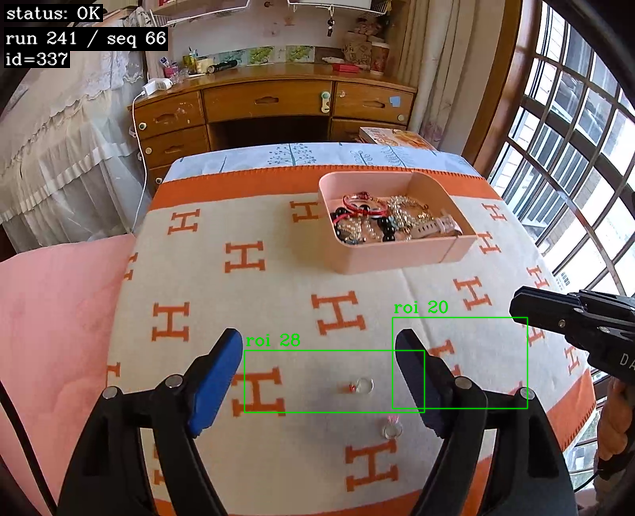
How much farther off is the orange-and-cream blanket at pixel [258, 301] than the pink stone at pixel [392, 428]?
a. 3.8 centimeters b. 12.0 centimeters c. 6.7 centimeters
c.

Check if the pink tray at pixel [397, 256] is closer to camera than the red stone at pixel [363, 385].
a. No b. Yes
a.

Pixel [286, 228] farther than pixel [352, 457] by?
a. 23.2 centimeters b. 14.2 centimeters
b.

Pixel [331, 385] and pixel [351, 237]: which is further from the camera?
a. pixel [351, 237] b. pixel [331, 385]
a.

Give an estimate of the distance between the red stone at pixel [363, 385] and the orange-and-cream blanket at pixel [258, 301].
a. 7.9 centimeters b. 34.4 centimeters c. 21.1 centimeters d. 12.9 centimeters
d.

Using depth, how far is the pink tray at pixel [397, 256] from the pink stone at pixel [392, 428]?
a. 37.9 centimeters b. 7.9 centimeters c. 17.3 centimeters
c.

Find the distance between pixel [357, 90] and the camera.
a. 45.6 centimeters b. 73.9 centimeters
b.

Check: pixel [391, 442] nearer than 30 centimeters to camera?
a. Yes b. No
a.

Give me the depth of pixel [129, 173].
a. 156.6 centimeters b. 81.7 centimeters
b.

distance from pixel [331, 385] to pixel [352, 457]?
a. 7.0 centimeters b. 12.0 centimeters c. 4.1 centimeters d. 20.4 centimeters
a.

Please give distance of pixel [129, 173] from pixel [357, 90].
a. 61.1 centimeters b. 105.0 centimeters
b.

